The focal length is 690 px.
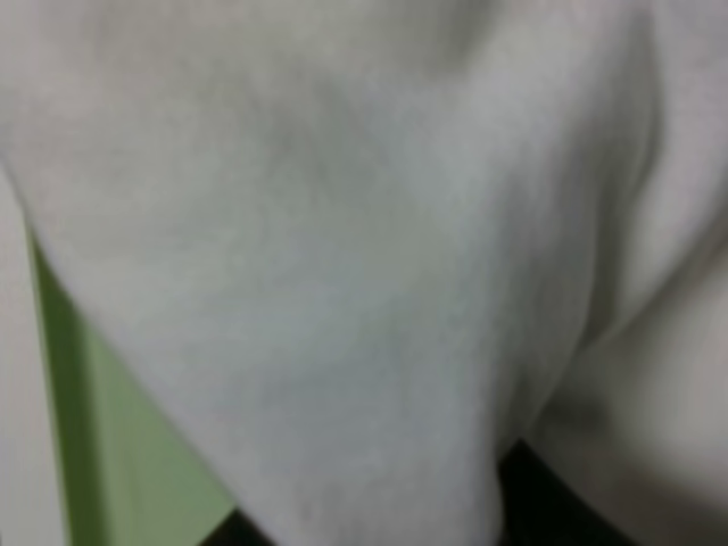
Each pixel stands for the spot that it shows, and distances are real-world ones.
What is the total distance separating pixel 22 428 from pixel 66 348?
3.5 cm

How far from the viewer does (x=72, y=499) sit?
0.768ft

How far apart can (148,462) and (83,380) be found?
0.116 feet

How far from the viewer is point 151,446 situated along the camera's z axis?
226 millimetres

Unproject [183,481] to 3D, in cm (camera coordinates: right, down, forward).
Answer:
(-5.7, 6.8, 22.3)

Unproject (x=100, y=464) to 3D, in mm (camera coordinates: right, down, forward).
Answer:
(-87, 65, 231)

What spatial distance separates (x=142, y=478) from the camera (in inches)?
8.96

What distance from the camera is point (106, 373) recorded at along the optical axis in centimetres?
23.1

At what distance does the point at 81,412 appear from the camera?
23.3 centimetres

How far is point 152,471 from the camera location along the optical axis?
0.743 ft

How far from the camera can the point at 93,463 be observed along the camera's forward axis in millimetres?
232

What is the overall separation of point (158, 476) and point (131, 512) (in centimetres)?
1.6

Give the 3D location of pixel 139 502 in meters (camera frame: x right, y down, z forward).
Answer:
(-0.073, 0.076, 0.228)

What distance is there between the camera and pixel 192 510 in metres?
0.22

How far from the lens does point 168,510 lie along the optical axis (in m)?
0.23
